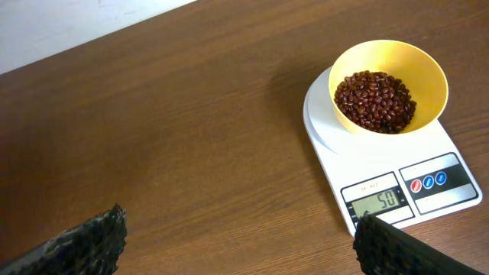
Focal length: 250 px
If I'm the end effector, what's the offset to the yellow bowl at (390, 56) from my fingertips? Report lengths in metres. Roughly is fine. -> 0.18 to the right / 0.03 up / 0.24 forward
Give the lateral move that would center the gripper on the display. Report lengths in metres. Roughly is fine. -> 0.16 to the right
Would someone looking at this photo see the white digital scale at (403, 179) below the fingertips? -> no
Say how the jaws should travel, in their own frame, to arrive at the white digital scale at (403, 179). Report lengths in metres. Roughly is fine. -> 0.19 to the right / 0.10 down / 0.17 forward
